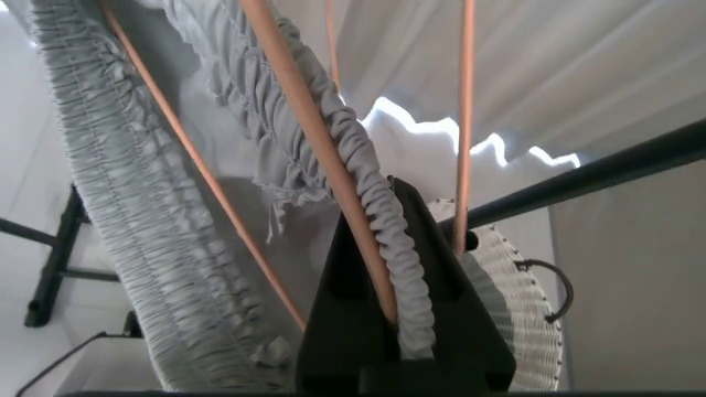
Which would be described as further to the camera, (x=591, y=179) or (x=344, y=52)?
(x=344, y=52)

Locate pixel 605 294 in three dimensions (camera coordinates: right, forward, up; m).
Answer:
(0.859, 1.181, -0.327)

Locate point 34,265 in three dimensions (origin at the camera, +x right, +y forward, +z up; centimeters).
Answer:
(-80.5, 90.2, -17.3)

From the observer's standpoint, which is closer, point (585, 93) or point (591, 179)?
point (591, 179)

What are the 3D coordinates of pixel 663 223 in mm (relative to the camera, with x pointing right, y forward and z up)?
(956, 1067, -78)

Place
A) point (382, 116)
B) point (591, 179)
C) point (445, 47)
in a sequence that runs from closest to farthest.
point (591, 179) → point (445, 47) → point (382, 116)

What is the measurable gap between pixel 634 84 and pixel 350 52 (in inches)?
30.97

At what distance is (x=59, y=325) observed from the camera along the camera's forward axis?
0.884 metres

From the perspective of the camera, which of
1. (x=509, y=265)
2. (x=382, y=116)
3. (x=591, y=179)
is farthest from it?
(x=382, y=116)

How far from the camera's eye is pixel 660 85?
949mm

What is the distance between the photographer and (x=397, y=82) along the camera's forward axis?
1132 millimetres

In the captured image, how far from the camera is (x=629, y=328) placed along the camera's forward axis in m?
1.102

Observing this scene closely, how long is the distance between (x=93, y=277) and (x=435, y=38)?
109.8 cm

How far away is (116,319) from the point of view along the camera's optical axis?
0.924m

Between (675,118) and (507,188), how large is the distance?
531 millimetres

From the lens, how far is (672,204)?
3.461ft

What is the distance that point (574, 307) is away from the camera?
126.4cm

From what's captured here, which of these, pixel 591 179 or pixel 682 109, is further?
pixel 682 109

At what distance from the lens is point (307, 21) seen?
947 millimetres

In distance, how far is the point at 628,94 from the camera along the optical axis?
100.2cm

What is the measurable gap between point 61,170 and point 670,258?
176.1 centimetres

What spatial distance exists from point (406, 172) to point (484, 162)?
0.344 metres

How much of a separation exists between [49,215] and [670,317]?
175.4 cm
